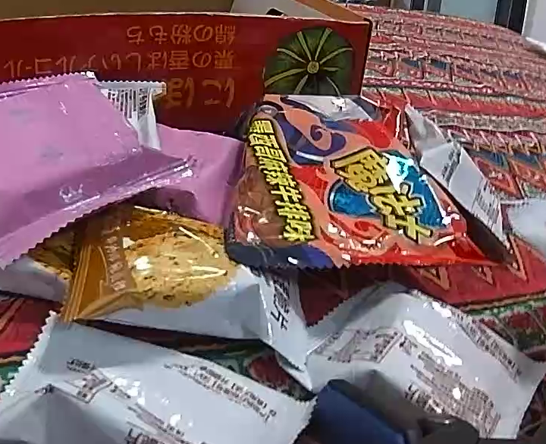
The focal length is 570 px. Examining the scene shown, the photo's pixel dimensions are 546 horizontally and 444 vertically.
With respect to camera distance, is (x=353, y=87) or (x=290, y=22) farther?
(x=353, y=87)

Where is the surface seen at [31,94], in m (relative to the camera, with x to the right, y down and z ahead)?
(-0.097, -0.053, 0.213)

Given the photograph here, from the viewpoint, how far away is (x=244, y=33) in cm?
29.6

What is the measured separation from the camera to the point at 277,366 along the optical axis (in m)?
0.175

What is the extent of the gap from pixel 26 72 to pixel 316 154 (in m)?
0.150

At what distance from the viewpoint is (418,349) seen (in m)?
0.163

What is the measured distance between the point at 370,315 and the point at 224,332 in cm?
5.2

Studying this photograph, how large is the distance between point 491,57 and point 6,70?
592 millimetres

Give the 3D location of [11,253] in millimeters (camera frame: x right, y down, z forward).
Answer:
(-81, 10, 165)

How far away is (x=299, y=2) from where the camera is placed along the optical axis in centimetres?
40.1

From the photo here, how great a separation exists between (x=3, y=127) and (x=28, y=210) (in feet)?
0.143

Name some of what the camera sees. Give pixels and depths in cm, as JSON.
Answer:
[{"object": "red chip bag", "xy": [349, 196], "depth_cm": 22.2}, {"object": "cardboard box", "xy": [43, 43], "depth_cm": 25.7}, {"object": "patterned tablecloth", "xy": [486, 105], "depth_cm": 46.8}, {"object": "pink packet", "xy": [61, 151], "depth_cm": 18.6}, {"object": "white packet", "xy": [145, 417], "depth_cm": 12.6}]

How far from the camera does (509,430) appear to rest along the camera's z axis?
0.148 m

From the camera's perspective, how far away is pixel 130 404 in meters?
0.127

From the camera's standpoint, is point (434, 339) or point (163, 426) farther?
point (434, 339)

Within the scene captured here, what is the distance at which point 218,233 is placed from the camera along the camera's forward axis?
19.4 centimetres

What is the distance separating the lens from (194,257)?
0.579 feet

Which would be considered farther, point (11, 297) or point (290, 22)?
point (290, 22)
